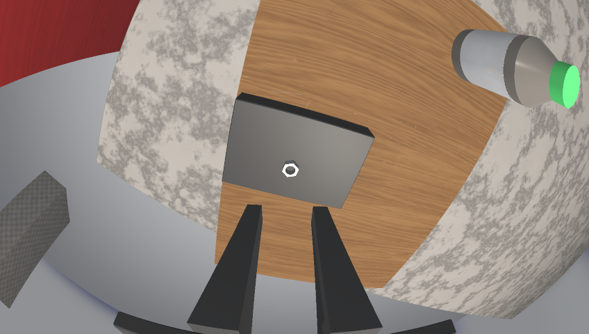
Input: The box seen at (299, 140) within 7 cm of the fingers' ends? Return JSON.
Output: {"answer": false}
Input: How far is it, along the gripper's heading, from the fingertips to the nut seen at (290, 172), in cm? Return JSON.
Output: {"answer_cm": 9.6}
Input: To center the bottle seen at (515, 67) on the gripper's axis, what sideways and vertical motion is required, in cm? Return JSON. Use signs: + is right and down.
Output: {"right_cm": 15.8, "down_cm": -8.2}
